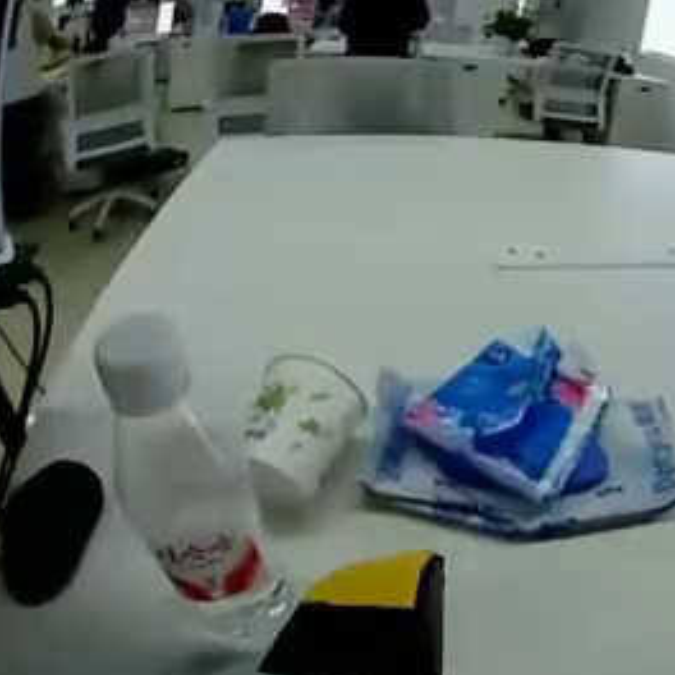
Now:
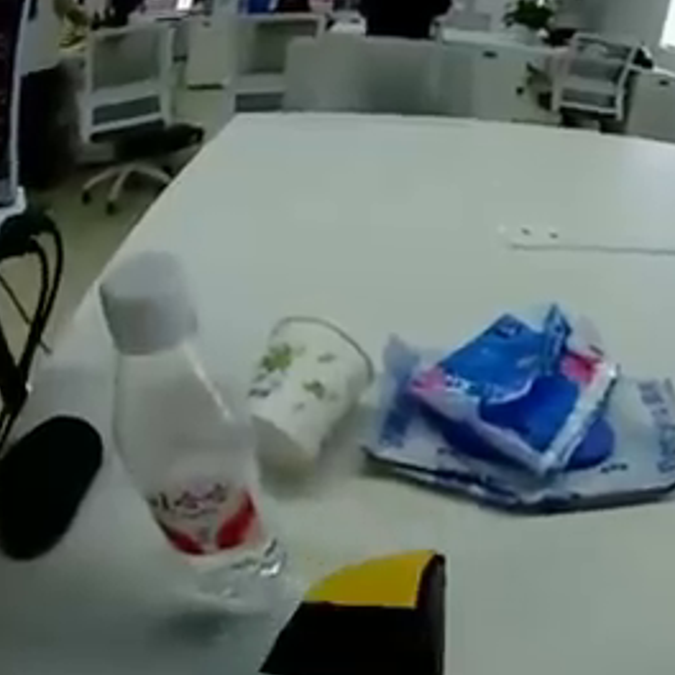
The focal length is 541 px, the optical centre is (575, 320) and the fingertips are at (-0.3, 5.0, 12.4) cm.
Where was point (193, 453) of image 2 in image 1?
[194, 500]
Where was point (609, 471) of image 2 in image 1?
[605, 494]
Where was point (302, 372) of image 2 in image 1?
[297, 411]
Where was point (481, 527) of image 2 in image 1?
[480, 555]
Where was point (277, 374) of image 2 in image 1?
[272, 414]
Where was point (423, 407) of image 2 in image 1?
[418, 439]
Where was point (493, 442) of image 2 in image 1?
[489, 472]
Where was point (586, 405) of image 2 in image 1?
[580, 429]
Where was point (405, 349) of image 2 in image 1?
[397, 380]
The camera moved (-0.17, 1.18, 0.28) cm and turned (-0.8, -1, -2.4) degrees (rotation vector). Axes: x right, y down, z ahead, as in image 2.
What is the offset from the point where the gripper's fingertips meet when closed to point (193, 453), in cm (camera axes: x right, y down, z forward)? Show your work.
Match in image 1: (194, 500)
Lens distortion: too large to triangulate
Depth ≈ 14.4 cm
Right of the camera ≈ -12.8 cm
Down from the camera ≈ 4.5 cm
Offset = (right, down, depth) - fingertips = (-12.8, 4.5, 14.4) - (-0.3, 5.0, 12.4) = (-12.5, -0.5, 2.0) cm
Between the fingers? no
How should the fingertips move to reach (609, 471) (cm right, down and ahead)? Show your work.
Match in image 1: (605, 494)
Lens distortion: too large to triangulate
Depth ≈ 33.0 cm
Right of the camera ≈ 2.2 cm
Down from the camera ≈ 9.5 cm
Offset = (right, down, depth) - fingertips = (2.2, 9.5, 33.0) - (-0.3, 5.0, 12.4) = (2.5, 4.5, 20.6) cm
Between the fingers? no
